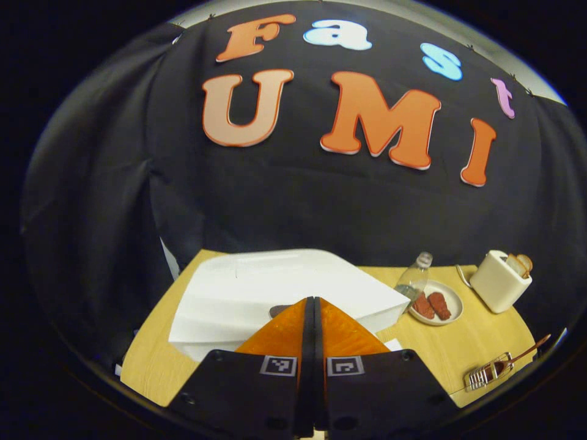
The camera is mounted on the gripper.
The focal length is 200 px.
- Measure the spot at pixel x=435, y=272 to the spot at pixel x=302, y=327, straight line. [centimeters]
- 67.9 cm.
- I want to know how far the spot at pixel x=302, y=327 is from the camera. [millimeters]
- 102 mm.
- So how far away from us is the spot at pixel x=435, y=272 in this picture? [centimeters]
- 54.1 cm.
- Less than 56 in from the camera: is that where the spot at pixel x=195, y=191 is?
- Yes.
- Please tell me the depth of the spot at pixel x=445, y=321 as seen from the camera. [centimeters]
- 31.1 cm.
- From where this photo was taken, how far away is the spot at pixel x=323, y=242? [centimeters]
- 67.1 cm.
